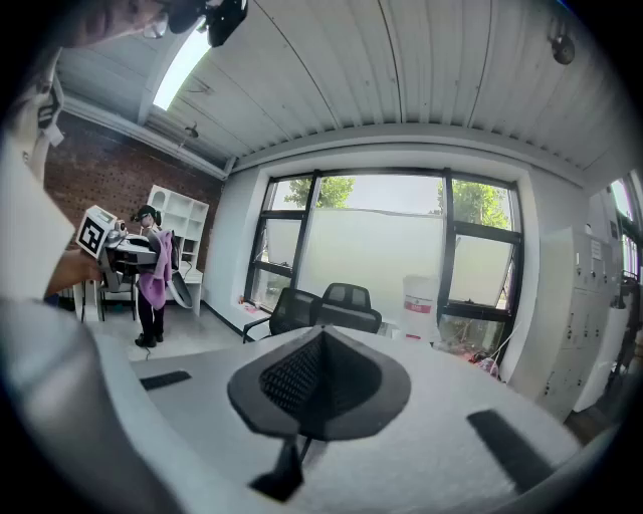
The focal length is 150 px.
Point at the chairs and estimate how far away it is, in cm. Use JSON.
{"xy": [327, 305], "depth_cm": 108.3}
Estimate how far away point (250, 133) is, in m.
1.72
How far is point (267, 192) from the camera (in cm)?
239.6
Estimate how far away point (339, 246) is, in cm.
184.7
